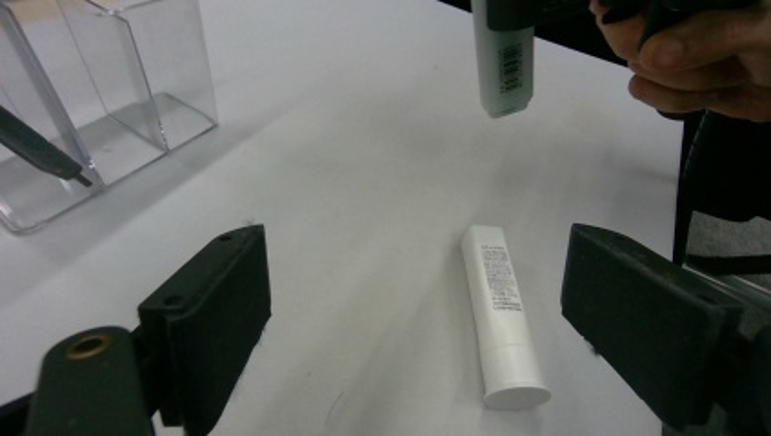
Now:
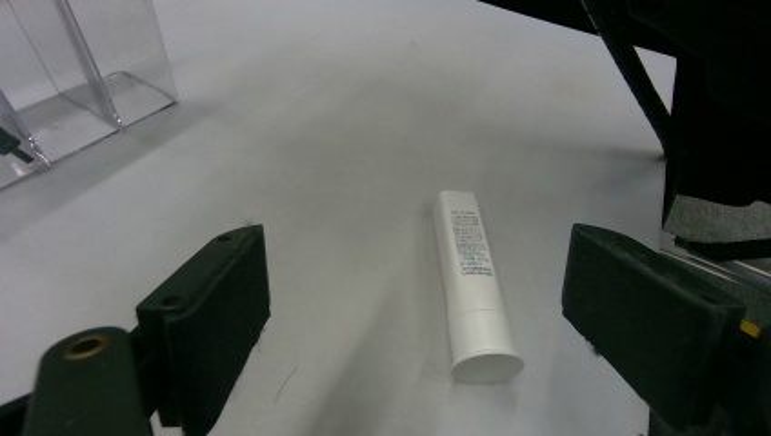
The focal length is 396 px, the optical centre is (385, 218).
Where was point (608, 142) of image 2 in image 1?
[622, 173]
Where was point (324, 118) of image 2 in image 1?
[355, 144]
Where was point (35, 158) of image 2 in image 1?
[93, 183]
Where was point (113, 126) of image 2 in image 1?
[160, 149]
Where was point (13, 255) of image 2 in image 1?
[79, 277]
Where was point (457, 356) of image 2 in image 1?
[490, 388]
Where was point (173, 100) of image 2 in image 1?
[214, 123]
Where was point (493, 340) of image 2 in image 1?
[524, 374]
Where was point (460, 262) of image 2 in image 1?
[492, 297]
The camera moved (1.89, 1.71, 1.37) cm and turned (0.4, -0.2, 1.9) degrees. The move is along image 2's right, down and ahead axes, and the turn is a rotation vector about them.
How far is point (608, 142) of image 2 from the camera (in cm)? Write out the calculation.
Same point in image 1: (622, 173)
Lens distortion: small
With the camera's turn undone = (622, 173) rotated by (-0.4, 0.2, -1.9) degrees = (622, 168)
Parallax in y = 168 - 142 = 26 px
Pixels from centre = 168 - 218 = -50 px
Depth = (focal length * move down - pixels from centre * move ahead) / parallax = (396 * 1.71 - (-50) * 1.37) / 26 = (677.16 - (-68.5)) / 26 = 745.66 / 26 = 28.7 cm
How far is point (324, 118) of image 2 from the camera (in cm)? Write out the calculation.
Same point in image 1: (355, 144)
Lens distortion: small
With the camera's turn undone = (355, 144) rotated by (-0.4, 0.2, -1.9) degrees = (354, 148)
Parallax in x = 354 - 324 = 30 px
Pixels from centre = 354 - 385 = -31 px
Depth = (focal length * move right - pixels from centre * move ahead) / parallax = (396 * 1.89 - (-31) * 1.37) / 30 = (748.44 - (-42.47)) / 30 = 790.91 / 30 = 26.4 cm
